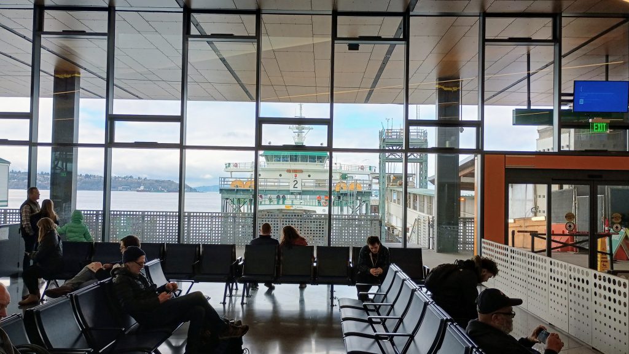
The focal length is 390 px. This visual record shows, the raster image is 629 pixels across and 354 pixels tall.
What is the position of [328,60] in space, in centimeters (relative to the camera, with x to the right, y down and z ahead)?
(25, -212, 718)

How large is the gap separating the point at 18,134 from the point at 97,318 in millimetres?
5653

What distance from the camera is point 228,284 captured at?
5734mm

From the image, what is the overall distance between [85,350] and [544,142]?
7.13 meters

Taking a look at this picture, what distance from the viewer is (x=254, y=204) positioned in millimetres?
6914

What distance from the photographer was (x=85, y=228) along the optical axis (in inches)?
259

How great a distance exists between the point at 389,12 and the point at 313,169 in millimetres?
3013

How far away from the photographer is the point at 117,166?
7.05m

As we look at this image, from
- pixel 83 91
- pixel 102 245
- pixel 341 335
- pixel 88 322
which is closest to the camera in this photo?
pixel 88 322

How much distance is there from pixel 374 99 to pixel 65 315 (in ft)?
18.8

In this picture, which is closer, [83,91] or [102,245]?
[102,245]

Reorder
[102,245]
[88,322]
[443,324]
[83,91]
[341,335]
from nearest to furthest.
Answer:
[443,324] < [88,322] < [341,335] < [102,245] < [83,91]

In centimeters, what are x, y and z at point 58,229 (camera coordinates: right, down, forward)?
(-439, 90, 678)

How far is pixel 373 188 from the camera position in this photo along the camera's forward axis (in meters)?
6.88

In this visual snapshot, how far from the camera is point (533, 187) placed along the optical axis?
6.79m

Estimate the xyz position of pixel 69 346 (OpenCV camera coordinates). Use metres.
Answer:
(-1.70, 1.18, 2.75)

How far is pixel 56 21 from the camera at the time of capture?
23.3 ft

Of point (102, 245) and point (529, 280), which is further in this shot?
point (102, 245)

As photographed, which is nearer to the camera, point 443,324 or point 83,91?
point 443,324

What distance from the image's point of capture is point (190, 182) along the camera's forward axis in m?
6.98

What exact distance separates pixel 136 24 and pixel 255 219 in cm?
414

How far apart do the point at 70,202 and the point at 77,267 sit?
172 cm

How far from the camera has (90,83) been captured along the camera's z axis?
23.7ft
